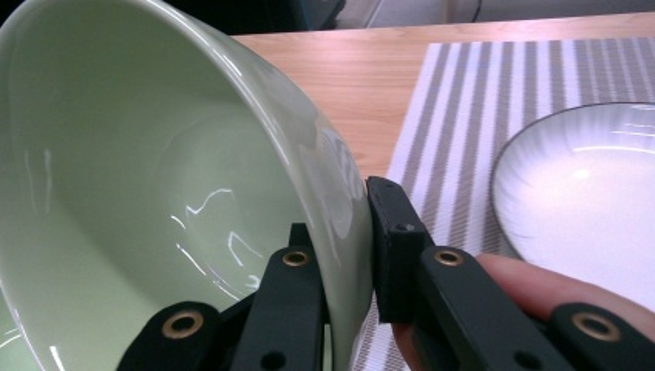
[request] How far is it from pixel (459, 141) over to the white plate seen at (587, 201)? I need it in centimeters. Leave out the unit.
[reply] 10.7
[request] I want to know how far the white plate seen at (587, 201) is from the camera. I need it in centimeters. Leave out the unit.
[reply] 23.3
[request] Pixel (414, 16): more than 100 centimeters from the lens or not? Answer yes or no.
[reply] Yes
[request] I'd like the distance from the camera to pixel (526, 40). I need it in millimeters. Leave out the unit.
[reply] 375
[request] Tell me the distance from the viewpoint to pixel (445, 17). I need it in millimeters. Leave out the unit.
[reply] 1507
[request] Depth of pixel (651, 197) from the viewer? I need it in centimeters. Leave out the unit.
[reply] 22.5
